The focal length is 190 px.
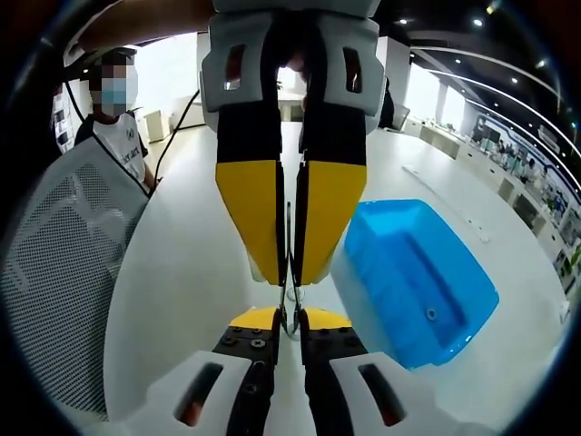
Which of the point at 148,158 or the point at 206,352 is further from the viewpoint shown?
the point at 148,158

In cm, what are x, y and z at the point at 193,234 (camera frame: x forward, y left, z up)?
(21.1, 12.0, -1.6)

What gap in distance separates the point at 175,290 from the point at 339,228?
168 mm

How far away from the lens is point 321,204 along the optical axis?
64 millimetres

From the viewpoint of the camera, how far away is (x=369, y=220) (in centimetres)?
19.9

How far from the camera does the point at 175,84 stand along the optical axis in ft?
9.140

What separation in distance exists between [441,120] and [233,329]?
5.828 metres

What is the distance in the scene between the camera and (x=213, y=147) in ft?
1.499

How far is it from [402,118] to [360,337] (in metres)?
2.346

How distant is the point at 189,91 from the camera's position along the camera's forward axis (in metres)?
3.028

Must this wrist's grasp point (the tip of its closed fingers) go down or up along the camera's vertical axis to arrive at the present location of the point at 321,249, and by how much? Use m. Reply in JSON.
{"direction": "up", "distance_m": 0.052}

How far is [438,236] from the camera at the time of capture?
0.181m

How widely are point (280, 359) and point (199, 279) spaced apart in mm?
107

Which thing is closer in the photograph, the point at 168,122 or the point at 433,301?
the point at 433,301

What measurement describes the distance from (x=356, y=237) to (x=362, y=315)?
7.6cm

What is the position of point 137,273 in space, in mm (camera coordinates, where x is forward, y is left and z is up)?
(156, 172, -58)

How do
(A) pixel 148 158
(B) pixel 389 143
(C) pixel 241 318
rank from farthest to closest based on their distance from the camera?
(A) pixel 148 158
(B) pixel 389 143
(C) pixel 241 318

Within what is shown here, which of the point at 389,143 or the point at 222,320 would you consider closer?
the point at 222,320

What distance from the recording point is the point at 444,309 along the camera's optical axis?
0.142 m

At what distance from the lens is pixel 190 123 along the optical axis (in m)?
3.539

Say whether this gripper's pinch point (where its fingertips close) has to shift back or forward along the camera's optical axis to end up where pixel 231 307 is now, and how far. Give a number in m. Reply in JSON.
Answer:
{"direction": "forward", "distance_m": 0.024}

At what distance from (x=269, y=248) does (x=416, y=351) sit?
0.432ft

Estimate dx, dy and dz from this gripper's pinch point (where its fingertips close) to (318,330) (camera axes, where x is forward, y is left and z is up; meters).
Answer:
(-0.047, -0.008, 0.011)

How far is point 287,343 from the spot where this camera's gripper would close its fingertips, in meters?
0.035

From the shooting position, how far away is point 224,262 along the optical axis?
0.607 feet

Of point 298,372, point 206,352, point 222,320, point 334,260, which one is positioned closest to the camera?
point 206,352

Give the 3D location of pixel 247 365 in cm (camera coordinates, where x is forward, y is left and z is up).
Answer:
(5.2, 1.6, -5.0)
